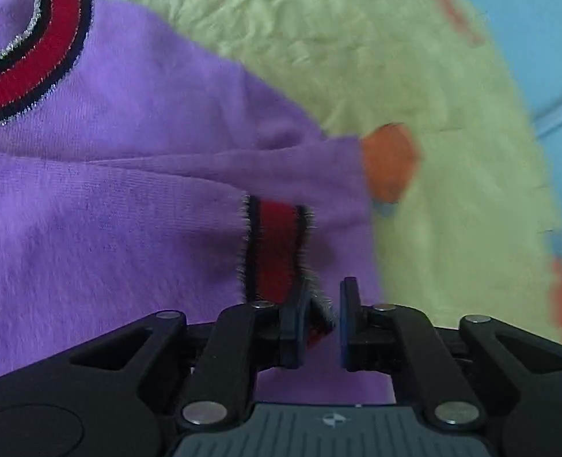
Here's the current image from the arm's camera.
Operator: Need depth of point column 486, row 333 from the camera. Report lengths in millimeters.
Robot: 85
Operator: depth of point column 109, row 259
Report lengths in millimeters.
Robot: 145
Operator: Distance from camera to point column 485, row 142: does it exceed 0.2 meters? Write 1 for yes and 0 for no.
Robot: 1
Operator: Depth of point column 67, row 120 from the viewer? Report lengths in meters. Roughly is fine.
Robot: 0.15
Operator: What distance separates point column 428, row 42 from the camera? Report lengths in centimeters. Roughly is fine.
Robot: 40
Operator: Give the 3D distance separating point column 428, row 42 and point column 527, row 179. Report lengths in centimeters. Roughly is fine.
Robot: 19
